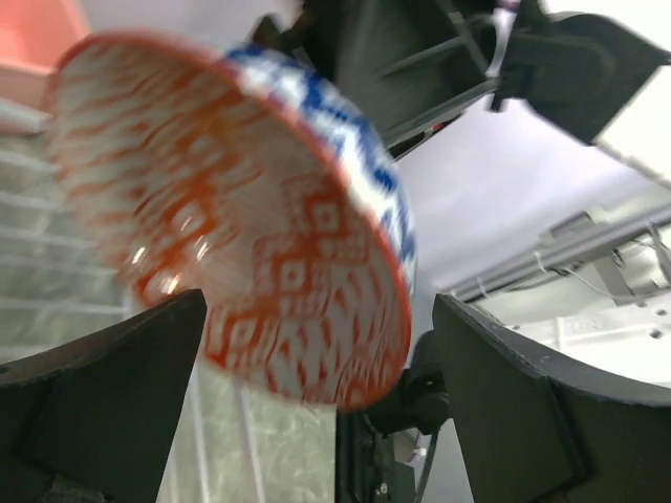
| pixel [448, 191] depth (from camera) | 61 cm |
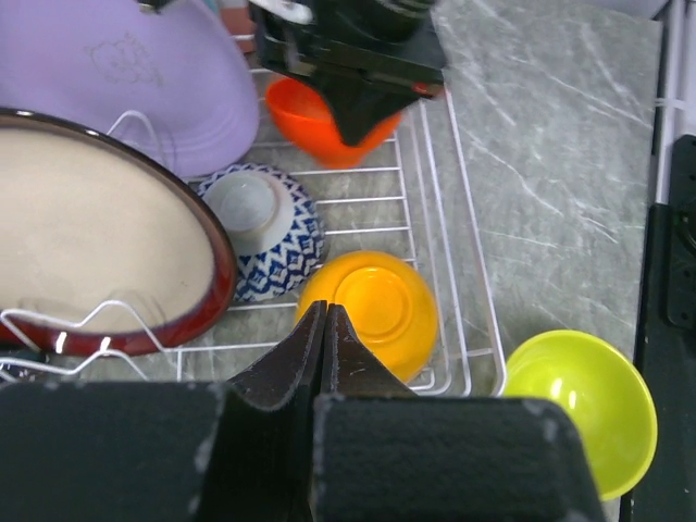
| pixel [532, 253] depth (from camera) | 38 cm |
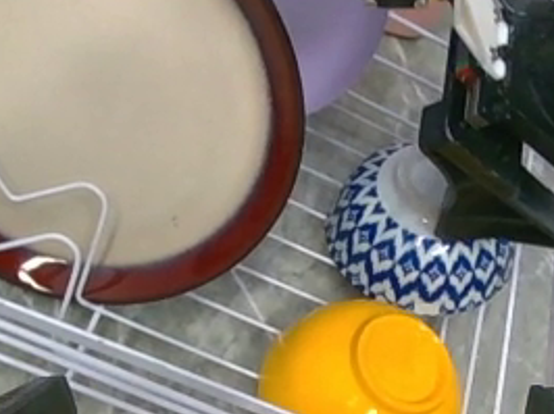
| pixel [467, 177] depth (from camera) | 36 cm |
